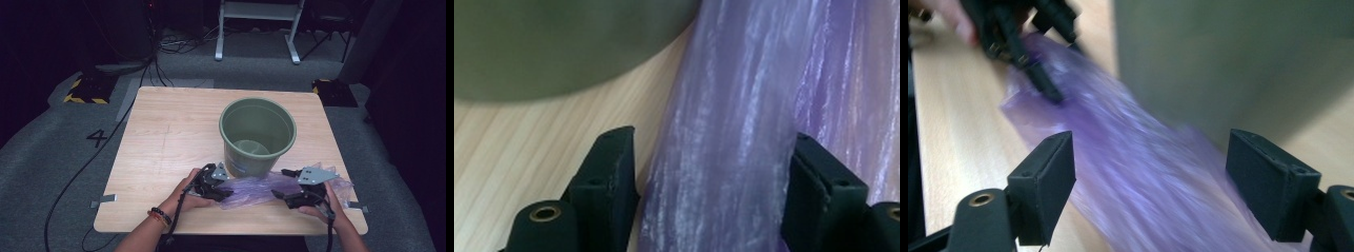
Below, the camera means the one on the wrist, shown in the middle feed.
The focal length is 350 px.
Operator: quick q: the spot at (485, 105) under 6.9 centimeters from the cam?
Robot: No.
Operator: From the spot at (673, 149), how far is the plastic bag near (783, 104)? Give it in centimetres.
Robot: 2.9 centimeters.
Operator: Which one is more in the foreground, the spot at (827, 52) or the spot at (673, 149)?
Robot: The spot at (673, 149).
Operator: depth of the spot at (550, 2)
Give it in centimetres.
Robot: 9.0 centimeters.
